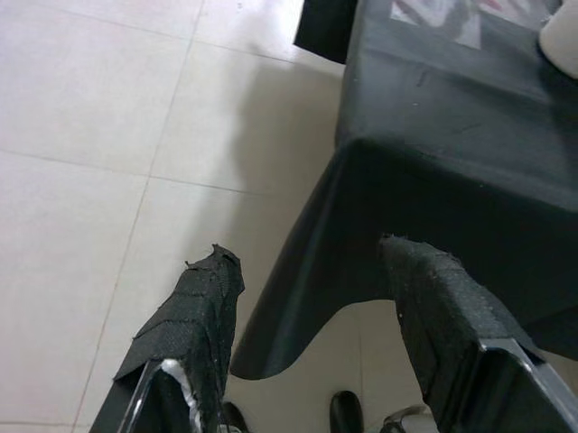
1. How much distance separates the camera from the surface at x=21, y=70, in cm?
92.8 centimeters
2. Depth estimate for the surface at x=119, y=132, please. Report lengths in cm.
91.8 centimeters
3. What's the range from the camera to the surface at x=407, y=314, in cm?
8.6 centimeters
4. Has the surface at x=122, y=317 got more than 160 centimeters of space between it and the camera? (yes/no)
No
